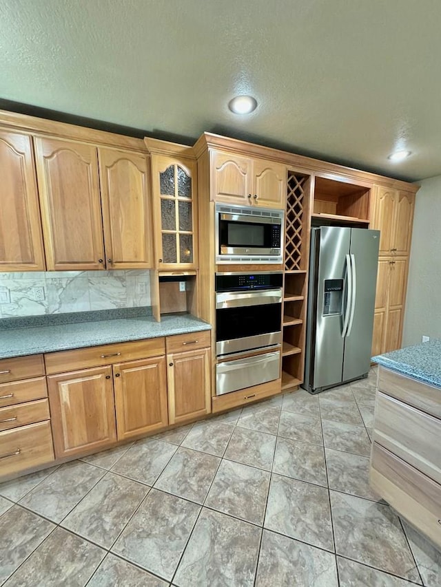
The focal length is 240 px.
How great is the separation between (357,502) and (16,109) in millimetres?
3528

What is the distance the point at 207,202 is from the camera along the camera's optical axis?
2.04 m

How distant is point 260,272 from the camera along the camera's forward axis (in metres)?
2.29

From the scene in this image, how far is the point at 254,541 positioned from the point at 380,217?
331cm

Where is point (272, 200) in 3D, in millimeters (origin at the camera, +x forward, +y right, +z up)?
(2258, 480, 858)

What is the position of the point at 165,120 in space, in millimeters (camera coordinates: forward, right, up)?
(1914, -434, 1357)

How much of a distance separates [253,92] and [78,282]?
2035mm

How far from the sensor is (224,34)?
46.2 inches

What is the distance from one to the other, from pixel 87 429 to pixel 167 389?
2.05 ft

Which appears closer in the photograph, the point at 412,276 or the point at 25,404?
the point at 25,404

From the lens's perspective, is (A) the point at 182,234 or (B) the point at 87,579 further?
(A) the point at 182,234

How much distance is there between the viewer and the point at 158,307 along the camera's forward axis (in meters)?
2.21

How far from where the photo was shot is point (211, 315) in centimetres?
215

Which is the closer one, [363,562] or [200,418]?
[363,562]

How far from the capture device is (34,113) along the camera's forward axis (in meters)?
1.83

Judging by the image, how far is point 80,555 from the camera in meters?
1.24

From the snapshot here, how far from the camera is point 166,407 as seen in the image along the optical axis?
206cm

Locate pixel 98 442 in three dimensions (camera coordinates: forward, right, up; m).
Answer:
(1.84, -0.92, -1.13)

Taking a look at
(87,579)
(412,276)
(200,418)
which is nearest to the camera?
(87,579)

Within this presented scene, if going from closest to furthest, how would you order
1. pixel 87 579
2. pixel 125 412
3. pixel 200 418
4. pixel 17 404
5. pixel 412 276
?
pixel 87 579 → pixel 17 404 → pixel 125 412 → pixel 200 418 → pixel 412 276

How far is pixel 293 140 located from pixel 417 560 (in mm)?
2907

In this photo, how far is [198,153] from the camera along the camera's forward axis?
2107 mm

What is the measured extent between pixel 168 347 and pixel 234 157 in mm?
1677
